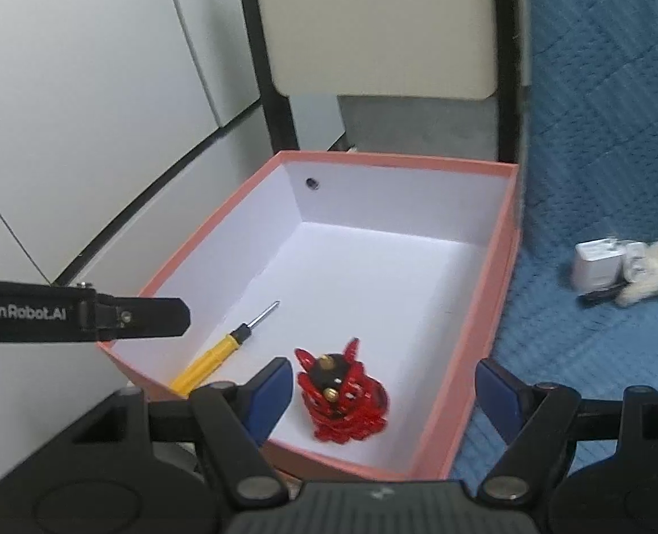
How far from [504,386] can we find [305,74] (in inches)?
19.23

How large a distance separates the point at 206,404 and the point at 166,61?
1.916 ft

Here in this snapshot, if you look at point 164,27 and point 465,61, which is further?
point 164,27

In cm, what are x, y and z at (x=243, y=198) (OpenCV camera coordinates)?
(-10.6, -8.3, 50.8)

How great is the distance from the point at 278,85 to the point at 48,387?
0.512 m

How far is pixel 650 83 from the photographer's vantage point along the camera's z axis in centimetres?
27.6

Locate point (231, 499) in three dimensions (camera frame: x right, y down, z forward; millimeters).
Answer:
(-16, 35, 57)

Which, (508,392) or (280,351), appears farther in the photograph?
(280,351)

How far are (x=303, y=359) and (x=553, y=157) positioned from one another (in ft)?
1.010

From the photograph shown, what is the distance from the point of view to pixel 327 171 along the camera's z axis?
1.737 feet

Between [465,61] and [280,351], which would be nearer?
[465,61]

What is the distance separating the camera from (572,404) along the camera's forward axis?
3.04 inches

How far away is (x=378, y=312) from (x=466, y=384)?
0.557ft

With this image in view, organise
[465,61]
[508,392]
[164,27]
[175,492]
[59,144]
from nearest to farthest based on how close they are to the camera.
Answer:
[175,492], [508,392], [465,61], [59,144], [164,27]

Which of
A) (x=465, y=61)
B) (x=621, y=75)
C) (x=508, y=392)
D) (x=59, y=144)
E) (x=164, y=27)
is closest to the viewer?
(x=508, y=392)

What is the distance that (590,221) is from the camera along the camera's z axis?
39.6cm

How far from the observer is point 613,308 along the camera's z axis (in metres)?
0.370

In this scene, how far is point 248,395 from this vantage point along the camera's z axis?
0.331 feet

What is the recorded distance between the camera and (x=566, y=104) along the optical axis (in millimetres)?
333

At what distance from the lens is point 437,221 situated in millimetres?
497

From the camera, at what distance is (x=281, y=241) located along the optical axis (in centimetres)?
58.9

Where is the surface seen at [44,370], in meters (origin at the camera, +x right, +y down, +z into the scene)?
(-0.382, 0.134, 0.456)

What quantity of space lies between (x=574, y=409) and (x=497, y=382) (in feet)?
0.107
